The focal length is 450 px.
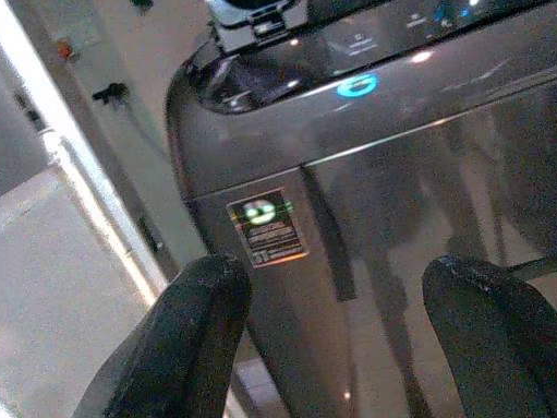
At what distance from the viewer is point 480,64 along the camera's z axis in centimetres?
27.7

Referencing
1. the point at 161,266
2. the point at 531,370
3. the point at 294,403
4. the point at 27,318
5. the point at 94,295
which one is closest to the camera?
the point at 531,370

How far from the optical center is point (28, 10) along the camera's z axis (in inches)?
10.43

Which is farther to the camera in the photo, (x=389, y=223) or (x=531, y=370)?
(x=389, y=223)

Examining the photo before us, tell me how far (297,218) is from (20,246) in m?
0.168

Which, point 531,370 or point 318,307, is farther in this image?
point 318,307

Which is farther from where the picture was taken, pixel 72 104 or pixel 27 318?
pixel 72 104

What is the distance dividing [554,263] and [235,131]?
25.6 centimetres

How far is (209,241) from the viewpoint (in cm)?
33.4

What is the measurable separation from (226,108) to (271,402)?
0.813ft

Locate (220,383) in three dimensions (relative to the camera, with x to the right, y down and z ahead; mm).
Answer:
(-10, 31, 78)

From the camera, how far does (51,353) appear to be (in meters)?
0.206

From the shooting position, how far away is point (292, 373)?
0.365 m

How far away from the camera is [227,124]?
1.002 ft

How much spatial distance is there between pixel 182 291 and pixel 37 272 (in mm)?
170

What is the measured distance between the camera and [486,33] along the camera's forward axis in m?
0.273

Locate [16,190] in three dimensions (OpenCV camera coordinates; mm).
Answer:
(-126, -9, 220)

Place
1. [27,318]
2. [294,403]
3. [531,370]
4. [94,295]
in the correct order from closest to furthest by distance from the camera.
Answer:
[531,370] → [27,318] → [94,295] → [294,403]

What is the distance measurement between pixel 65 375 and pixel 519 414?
8.08 inches

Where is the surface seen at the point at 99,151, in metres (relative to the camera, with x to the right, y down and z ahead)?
(-0.110, -0.035, 0.280)

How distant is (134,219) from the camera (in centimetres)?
29.0

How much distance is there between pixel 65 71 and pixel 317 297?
8.88 inches

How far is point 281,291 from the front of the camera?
1.098ft
